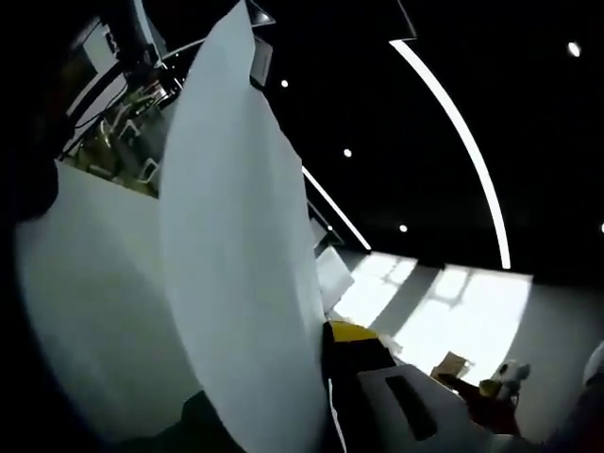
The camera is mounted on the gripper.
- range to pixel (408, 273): 3601 mm
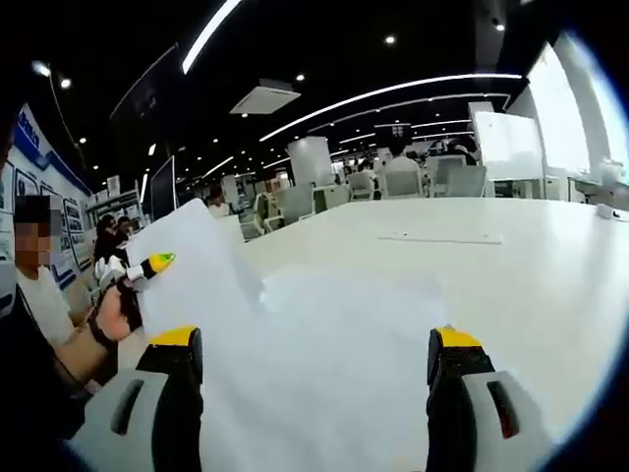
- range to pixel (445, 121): 4568 mm
